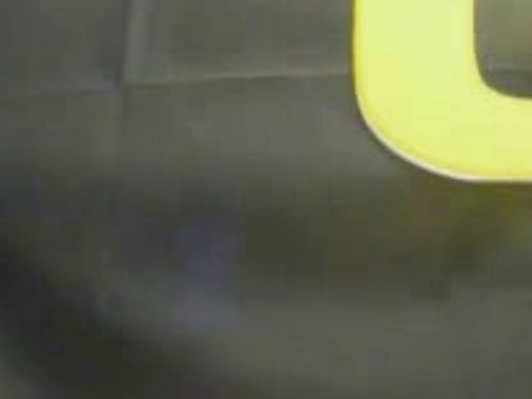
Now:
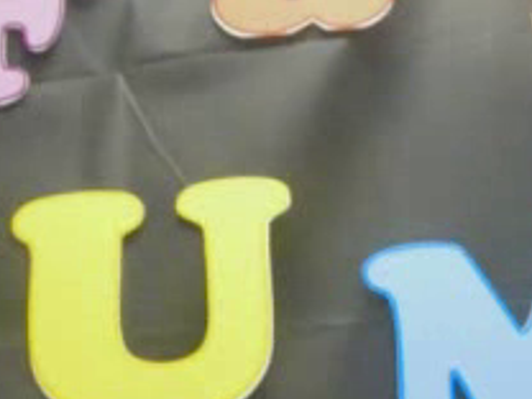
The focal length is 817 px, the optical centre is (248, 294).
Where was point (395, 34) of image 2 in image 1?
out of view
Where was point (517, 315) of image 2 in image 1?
out of view
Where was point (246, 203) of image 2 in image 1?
out of view
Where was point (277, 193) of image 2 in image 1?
out of view
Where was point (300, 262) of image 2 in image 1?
out of view
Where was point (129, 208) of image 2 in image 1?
out of view
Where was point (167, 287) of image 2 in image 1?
out of view
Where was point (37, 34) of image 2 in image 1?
out of view
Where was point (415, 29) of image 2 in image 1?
out of view
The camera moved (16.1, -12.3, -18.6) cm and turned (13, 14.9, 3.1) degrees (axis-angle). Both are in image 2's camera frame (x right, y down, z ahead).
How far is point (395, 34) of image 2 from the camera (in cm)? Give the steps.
Same point in image 1: out of view, so can't triangulate
Estimated depth ≈ 109.0 cm
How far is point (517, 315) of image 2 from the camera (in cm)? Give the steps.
Same point in image 1: out of view, so can't triangulate
Estimated depth ≈ 96.8 cm
